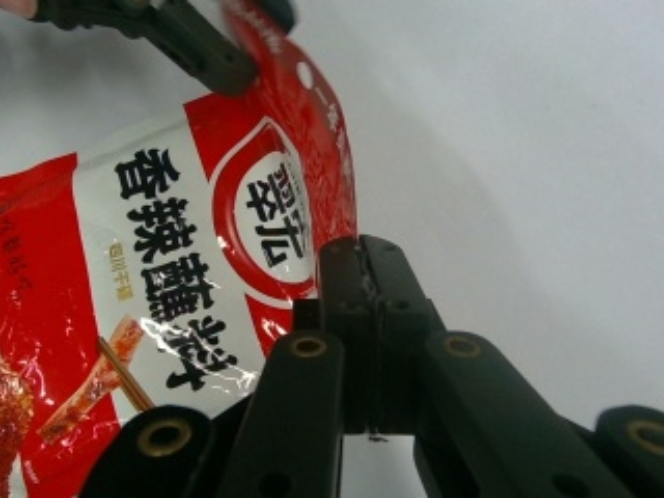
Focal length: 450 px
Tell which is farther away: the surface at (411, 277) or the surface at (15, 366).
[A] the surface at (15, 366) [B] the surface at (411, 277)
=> A
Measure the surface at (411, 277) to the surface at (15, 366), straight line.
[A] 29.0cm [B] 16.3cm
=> B
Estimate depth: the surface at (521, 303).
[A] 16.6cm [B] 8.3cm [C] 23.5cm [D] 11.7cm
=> A
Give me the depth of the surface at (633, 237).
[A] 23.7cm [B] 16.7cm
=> B
